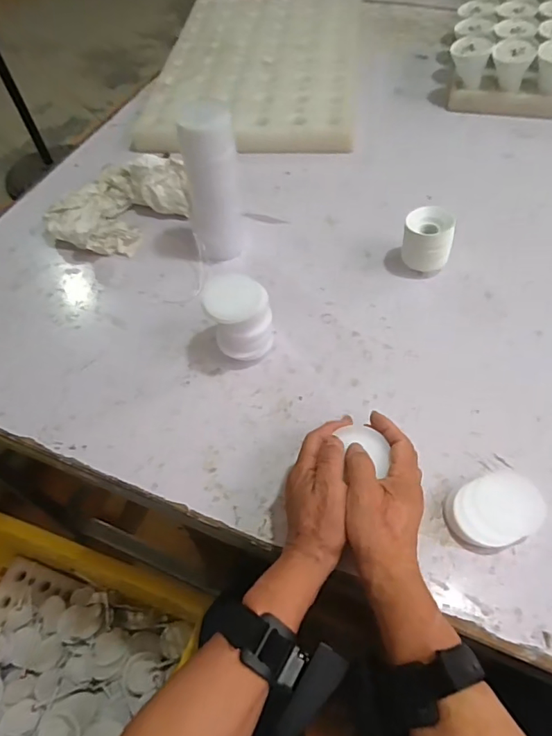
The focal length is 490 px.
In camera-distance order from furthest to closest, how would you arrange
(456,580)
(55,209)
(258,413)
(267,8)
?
(267,8), (55,209), (258,413), (456,580)

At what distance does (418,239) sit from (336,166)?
0.258 metres

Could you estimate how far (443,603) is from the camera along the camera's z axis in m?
0.416

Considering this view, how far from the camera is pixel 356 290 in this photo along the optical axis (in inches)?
25.42

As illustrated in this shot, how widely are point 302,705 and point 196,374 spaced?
1.133ft

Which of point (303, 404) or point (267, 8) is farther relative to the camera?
point (267, 8)

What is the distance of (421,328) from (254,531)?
1.037 feet

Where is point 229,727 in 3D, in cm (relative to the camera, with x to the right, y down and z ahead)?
(-3.0, 23.0, 30.8)

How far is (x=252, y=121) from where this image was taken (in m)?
0.826

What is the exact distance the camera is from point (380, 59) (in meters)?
0.982

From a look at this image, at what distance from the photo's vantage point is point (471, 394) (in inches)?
20.99

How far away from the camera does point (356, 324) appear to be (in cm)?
60.6

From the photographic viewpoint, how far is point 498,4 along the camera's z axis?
0.900m

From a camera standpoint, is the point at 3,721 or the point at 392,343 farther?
the point at 3,721

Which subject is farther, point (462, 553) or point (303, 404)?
point (303, 404)

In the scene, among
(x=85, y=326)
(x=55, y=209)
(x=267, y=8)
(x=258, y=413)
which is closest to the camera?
(x=258, y=413)

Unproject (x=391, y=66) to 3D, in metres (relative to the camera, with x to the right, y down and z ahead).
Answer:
(0.227, -0.594, 0.971)

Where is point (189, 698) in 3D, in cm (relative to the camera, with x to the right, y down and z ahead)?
(-5.5, 21.1, 30.7)

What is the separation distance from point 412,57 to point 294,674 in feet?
3.632

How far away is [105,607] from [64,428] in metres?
0.671

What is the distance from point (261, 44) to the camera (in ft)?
3.328

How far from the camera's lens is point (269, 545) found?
1.491 ft

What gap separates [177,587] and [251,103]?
3.318 feet
